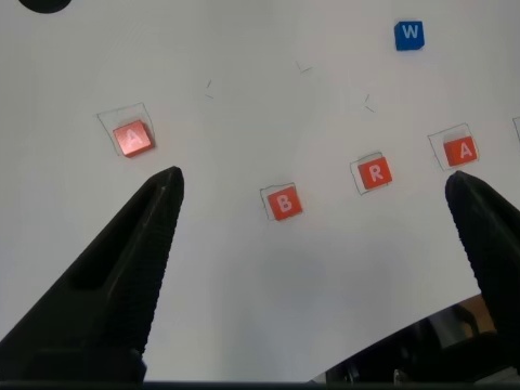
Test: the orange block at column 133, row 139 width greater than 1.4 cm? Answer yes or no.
Yes.

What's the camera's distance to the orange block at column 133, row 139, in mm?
About 359 mm.

